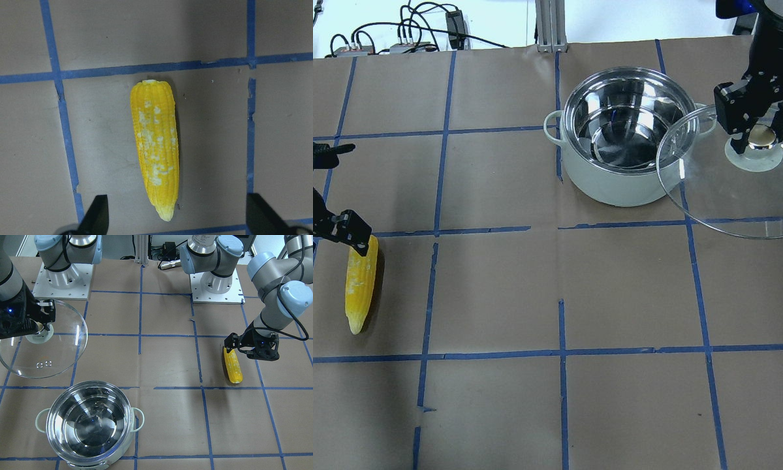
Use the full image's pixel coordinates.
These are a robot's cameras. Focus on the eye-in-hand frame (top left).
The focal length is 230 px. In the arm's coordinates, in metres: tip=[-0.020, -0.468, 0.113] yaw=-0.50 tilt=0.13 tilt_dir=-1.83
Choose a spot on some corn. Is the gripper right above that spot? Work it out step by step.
Corn: pixel (154, 147)
Where the gripper would land: (166, 151)
Gap right in the image ≈ -0.013 m
Gap up in the image ≈ 0.005 m
Image right, in the arm's axes = (cos(yaw), sin(yaw)) = (cos(-0.50), sin(-0.50)) = (0.878, -0.479)
Image up, in the arm's axes = (-sin(yaw), cos(yaw)) = (0.479, 0.878)
Move = gap right × image right + gap up × image up = -0.013 × (0.878, -0.479) + 0.005 × (0.479, 0.878) = (-0.009, 0.011) m
New position = tip + move = (-0.020, -0.468) + (-0.009, 0.011) = (-0.029, -0.457) m
Length of the move = √((-0.009)² + 0.011²) = 0.014 m
Lined up (within 0.02 m)? 0.014 < 0.02, so yes
